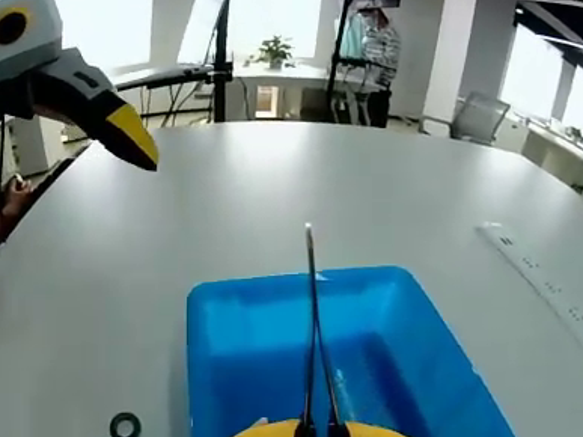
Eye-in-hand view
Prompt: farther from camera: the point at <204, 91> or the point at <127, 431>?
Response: the point at <204, 91>

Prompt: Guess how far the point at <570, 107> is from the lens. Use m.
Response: 3.6 m

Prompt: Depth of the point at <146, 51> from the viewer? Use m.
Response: 3.6 m

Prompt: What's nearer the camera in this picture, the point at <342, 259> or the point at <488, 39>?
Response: the point at <342, 259>

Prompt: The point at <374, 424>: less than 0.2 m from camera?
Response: yep

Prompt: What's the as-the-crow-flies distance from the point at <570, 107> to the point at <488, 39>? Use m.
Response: 2.1 m

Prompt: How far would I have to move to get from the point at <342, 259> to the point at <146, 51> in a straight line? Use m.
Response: 4.5 m

